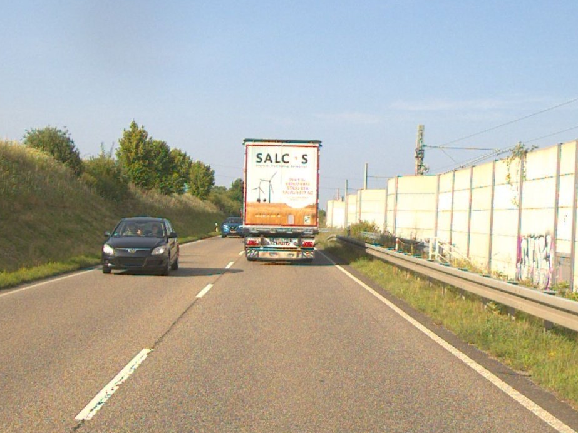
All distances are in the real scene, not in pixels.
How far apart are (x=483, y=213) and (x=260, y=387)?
123ft

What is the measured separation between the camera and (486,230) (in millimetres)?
44618

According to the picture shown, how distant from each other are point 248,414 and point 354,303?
11031mm

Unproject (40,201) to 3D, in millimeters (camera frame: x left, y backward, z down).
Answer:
(11488, -46766, -652)

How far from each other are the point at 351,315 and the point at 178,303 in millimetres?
3294

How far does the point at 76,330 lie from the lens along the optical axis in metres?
13.4

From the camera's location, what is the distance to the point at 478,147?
65765 millimetres

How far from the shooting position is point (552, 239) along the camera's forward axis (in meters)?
34.1

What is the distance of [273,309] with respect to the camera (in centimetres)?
1707

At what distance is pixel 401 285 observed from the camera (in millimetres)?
22351

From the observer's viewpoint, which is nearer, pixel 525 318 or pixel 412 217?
pixel 525 318

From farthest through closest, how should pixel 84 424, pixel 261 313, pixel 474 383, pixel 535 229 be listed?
1. pixel 535 229
2. pixel 261 313
3. pixel 474 383
4. pixel 84 424

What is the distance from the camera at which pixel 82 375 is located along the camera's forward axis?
957 cm

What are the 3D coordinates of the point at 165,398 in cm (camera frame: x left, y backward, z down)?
(104, -852, 146)

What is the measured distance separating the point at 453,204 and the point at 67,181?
74.4 feet

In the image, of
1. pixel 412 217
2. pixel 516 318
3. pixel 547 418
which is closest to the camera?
pixel 547 418

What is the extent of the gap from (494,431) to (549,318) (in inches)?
236

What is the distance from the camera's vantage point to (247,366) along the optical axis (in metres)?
10.4

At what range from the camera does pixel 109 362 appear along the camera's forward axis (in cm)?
1041

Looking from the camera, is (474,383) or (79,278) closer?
(474,383)

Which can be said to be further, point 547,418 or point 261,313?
point 261,313

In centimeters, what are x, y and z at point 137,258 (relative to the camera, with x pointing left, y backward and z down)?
(414, -2764, 108)

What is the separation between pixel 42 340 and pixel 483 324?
225 inches
